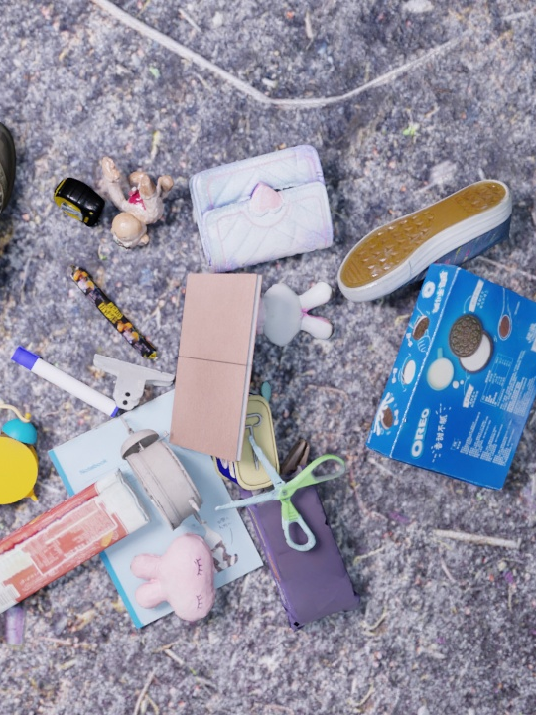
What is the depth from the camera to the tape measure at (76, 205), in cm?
106.8
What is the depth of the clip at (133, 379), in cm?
110.2
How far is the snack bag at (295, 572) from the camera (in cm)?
113.0
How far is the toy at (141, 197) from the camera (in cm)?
107.9
